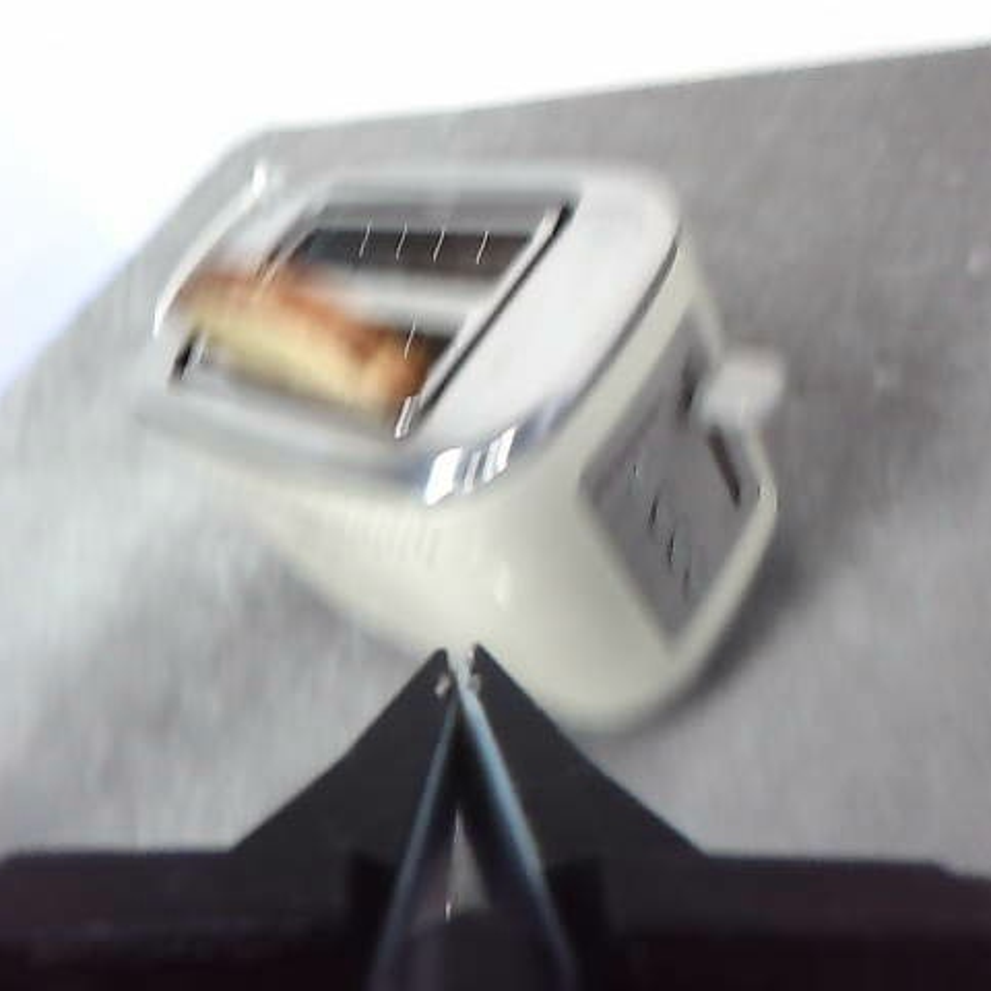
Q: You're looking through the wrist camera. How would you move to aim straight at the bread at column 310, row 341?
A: left by 0.055 metres and up by 0.001 metres
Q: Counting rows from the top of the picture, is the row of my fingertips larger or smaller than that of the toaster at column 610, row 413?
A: larger
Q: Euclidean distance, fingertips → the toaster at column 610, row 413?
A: 0.195 metres
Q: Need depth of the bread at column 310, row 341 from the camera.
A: 0.339 metres
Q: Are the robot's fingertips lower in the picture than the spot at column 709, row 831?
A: no
